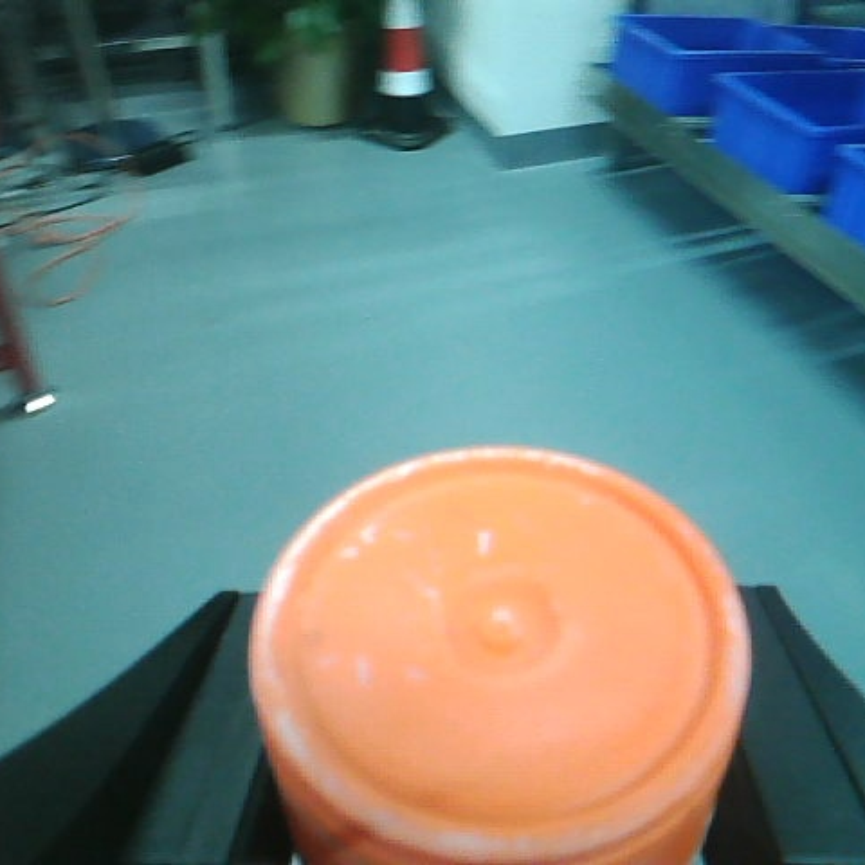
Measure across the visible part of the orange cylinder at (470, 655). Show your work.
True size ≈ 5.1 cm
Edge pixels: (249, 655), (748, 655)
Size in pixels = 748 − 249 = 499 px
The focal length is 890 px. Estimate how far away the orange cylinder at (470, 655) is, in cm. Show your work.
Distance from the camera = focal length × true size ÷ size in pixels = 890 × 5.1 ÷ 499 = 9.1 cm
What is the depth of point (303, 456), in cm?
178.5
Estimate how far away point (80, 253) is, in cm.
244.2
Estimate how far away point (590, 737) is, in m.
0.087
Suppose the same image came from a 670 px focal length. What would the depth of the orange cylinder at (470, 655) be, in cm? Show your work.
Distance from the camera = focal length × true size ÷ size in pixels = 670 × 5.1 ÷ 499 = 6.8 cm
